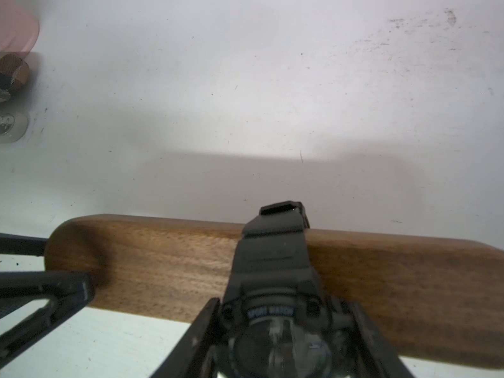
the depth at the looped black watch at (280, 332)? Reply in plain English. The camera is 69 millimeters from the looped black watch at (280, 332).
